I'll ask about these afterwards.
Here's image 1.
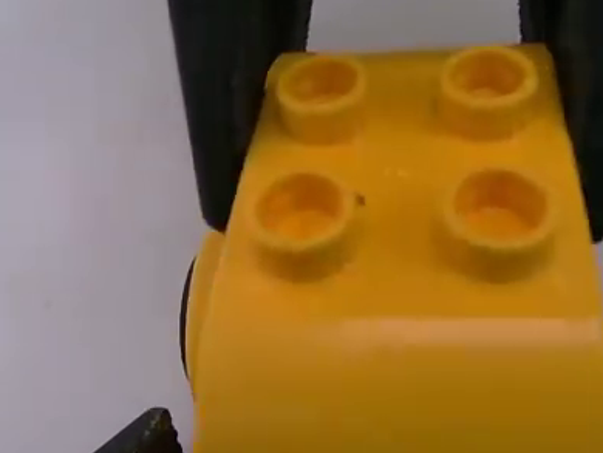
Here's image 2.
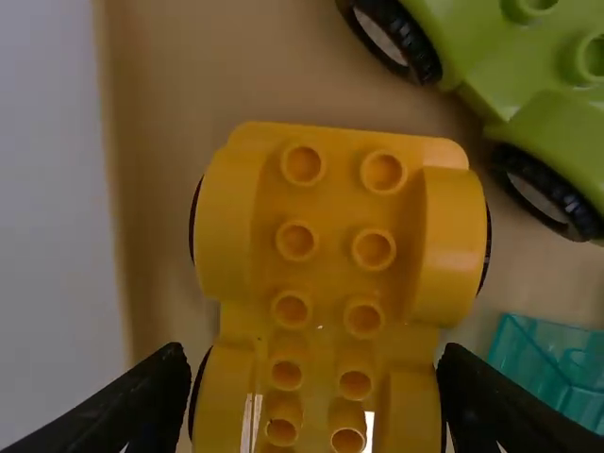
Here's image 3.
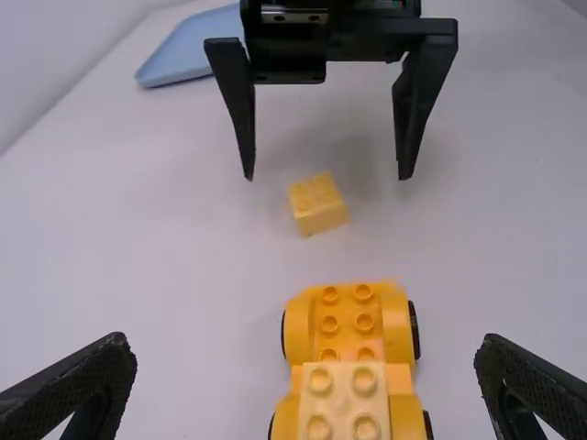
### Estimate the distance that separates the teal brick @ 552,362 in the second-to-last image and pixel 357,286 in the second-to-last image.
6.0 centimeters

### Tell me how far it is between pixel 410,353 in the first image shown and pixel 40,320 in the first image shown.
10.6 centimeters

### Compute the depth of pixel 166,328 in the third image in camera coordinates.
21.3 centimeters

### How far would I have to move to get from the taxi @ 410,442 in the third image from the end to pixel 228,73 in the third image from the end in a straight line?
3.9 centimeters

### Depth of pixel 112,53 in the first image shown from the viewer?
18.7 centimeters

